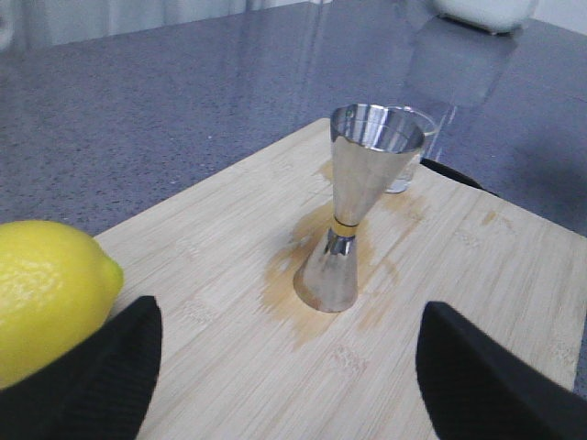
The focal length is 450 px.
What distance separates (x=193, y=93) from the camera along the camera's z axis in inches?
19.71

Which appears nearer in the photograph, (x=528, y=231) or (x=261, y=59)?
(x=528, y=231)

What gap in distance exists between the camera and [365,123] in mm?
232

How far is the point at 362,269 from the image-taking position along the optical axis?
0.303 m

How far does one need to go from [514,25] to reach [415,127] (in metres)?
0.920

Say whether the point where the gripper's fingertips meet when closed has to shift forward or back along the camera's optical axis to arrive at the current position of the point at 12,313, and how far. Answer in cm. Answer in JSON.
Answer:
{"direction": "forward", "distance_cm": 5.3}

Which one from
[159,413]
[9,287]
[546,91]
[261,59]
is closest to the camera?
[9,287]

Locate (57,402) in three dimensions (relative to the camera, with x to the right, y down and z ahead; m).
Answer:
(-0.036, 0.030, 0.069)

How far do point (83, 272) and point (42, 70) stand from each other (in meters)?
0.374

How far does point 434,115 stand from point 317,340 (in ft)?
1.353

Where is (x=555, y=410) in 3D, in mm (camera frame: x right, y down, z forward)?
(41, 33, 71)

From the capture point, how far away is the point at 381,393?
23.3 centimetres

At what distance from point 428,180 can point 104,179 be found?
276 millimetres

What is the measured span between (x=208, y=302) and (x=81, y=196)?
0.145 metres

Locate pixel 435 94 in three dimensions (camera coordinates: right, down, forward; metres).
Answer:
(0.197, -0.149, 0.636)

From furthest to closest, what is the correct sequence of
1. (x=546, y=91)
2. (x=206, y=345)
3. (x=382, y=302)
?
(x=546, y=91)
(x=382, y=302)
(x=206, y=345)

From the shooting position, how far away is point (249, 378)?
0.739 feet

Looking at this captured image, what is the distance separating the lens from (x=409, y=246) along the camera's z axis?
1.088ft

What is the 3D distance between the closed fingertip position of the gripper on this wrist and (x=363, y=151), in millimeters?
106

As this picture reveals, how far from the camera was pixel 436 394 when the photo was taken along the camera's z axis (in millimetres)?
105

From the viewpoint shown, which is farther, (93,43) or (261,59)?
(261,59)

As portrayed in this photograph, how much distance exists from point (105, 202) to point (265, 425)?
0.672ft

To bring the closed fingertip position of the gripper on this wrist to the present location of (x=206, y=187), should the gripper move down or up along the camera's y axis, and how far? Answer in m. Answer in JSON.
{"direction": "up", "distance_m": 0.044}

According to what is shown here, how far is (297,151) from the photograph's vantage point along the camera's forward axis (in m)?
0.408

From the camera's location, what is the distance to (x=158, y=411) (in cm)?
20.4

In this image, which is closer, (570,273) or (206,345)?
(206,345)

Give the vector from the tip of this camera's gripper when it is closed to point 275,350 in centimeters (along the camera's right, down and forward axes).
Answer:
(-0.9, 4.6, 12.4)
